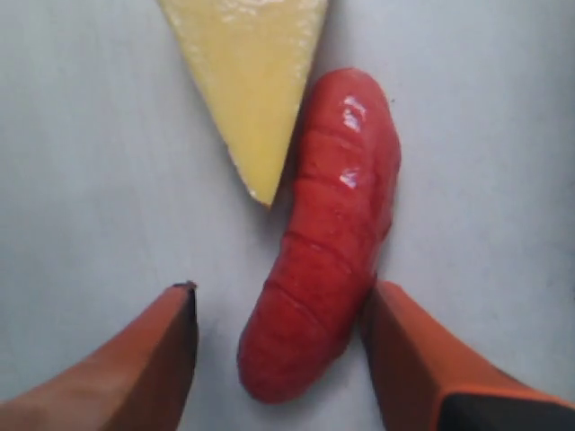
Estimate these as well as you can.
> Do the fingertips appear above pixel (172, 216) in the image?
No.
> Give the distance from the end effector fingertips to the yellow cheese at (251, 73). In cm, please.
Close to 6cm.
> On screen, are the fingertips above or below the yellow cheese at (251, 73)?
The fingertips appear below the yellow cheese at (251, 73) in the frame.
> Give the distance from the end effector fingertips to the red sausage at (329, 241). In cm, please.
Close to 3cm.
